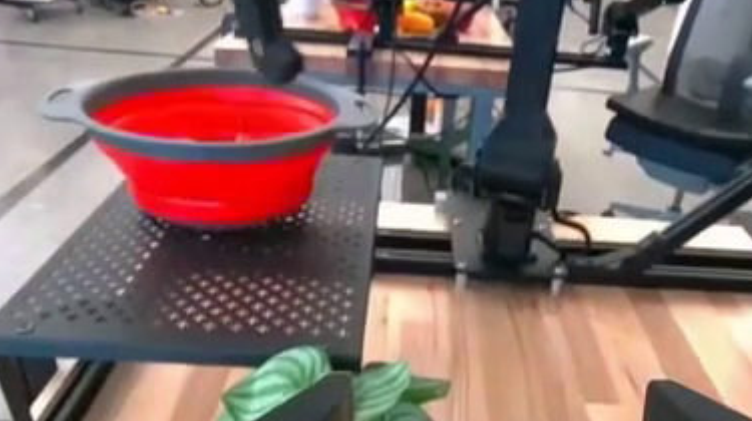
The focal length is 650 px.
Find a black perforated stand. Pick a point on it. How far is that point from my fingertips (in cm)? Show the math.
Where the fingertips would meet: at (507, 420), depth ≈ 11.0 cm
Black perforated stand: at (183, 283), depth ≈ 43.5 cm
Forward = object depth − fingertip depth = 43.5 − 11.0 = 32.5 cm
Right of the fingertips ≈ -18.7 cm
Down from the fingertips ≈ -3.4 cm
Total distance = √(forward² + right² + down²) = √(32.5² + (-18.7)² + (-3.4)²) = 37.6 cm
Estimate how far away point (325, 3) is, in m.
2.091
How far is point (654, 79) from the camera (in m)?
3.006
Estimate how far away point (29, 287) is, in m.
0.414
